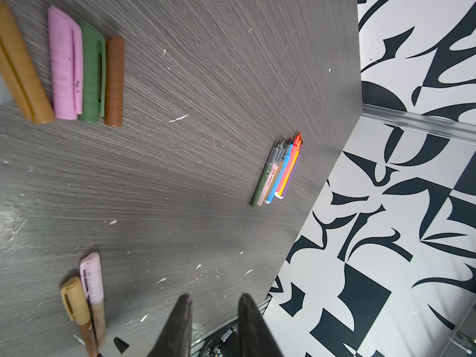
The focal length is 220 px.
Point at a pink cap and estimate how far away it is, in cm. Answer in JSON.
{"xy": [65, 31], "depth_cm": 12.7}
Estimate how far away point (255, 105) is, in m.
0.30
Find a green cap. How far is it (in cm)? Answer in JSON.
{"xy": [93, 110], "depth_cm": 15.3}
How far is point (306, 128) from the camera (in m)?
0.45
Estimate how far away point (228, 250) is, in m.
0.42
